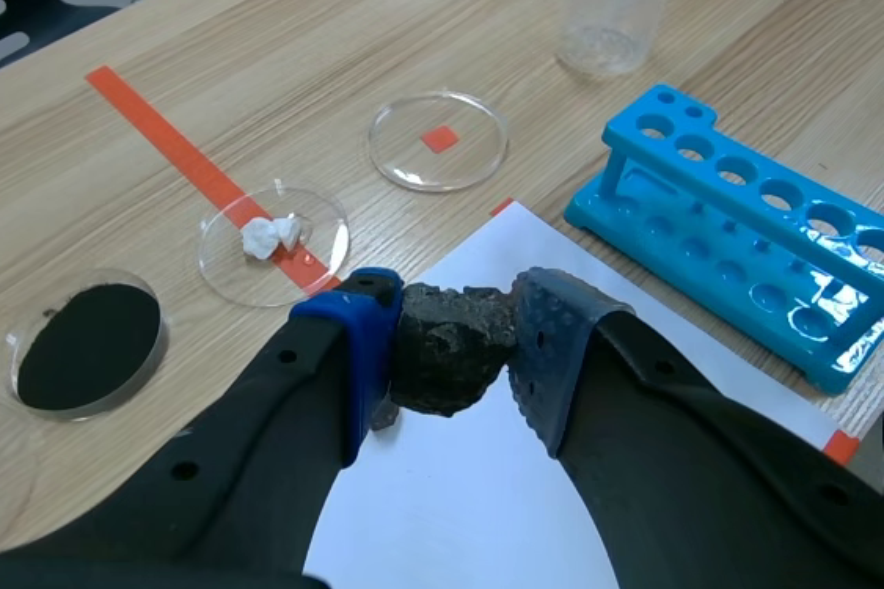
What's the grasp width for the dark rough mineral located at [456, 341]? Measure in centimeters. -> 2.7 cm
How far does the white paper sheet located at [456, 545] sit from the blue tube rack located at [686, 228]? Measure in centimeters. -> 21.0 cm
